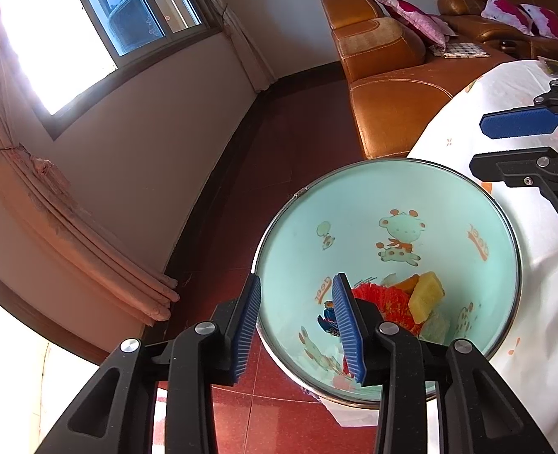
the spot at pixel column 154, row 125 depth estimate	44 inches.
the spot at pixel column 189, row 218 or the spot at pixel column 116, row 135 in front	The spot at pixel column 116, row 135.
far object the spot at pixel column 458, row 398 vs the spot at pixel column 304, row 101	The spot at pixel column 304, row 101.
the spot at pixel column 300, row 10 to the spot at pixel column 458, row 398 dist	107 inches.
